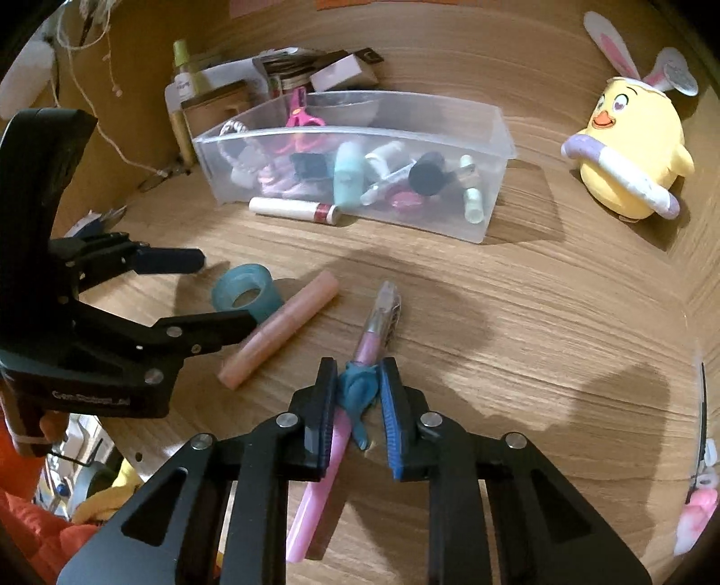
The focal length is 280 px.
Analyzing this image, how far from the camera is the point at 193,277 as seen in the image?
18.6 centimetres

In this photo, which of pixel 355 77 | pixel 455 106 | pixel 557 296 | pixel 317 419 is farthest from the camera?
pixel 355 77

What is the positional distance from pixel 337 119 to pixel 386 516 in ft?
1.22

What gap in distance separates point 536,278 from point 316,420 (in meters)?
0.16

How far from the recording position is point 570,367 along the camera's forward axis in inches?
4.60

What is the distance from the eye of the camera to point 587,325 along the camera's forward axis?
0.13m

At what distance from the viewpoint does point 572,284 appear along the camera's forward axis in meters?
0.15

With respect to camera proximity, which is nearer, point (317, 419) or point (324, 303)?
point (317, 419)

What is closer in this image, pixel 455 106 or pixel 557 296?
pixel 557 296

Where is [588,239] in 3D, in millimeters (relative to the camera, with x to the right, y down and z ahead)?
(211, -53, 181)

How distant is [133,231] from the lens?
0.25 m

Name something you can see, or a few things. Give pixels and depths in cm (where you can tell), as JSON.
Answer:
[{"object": "pen", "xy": [369, 347], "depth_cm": 12.6}, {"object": "tape roll", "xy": [245, 295]}]

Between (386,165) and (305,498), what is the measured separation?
0.605 ft

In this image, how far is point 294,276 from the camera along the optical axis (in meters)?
0.18

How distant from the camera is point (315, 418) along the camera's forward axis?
0.08 meters

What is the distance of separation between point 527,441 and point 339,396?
76 mm

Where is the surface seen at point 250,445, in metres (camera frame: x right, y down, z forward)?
(-0.029, 0.041, 0.065)

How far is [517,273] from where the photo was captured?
0.16m
